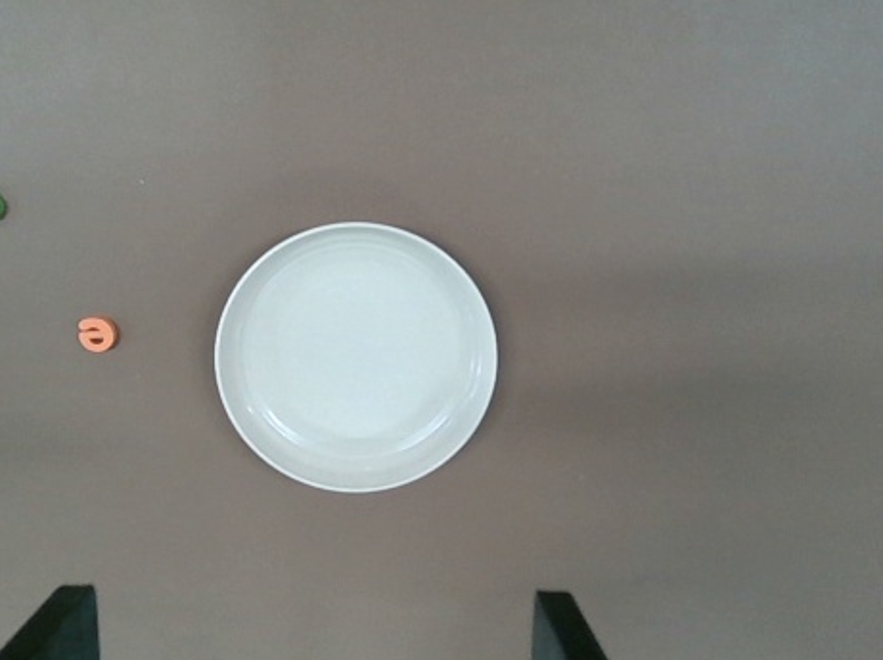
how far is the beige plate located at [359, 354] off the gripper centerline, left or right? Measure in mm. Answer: Right by 6 millimetres.
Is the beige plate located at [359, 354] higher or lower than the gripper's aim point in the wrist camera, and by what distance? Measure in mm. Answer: Up by 3 millimetres.
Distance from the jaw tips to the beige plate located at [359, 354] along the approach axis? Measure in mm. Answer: 380 millimetres.
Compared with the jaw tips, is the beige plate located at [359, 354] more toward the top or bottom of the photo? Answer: Top.
